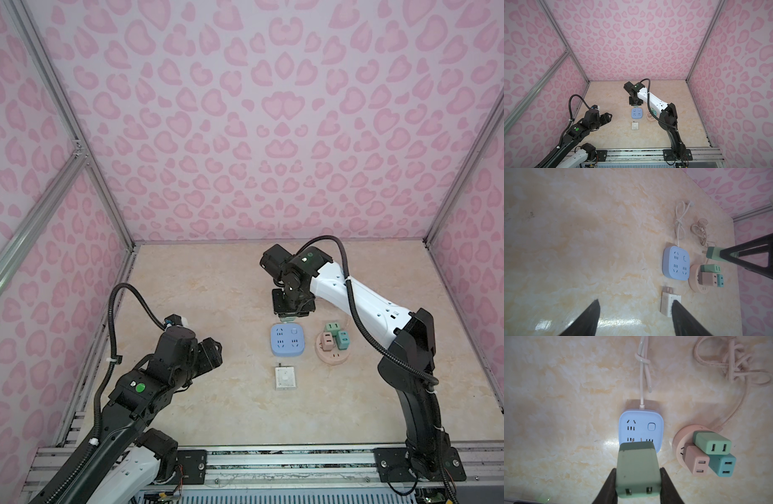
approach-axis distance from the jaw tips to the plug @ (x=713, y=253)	5 inches
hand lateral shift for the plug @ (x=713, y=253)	right by 7 inches
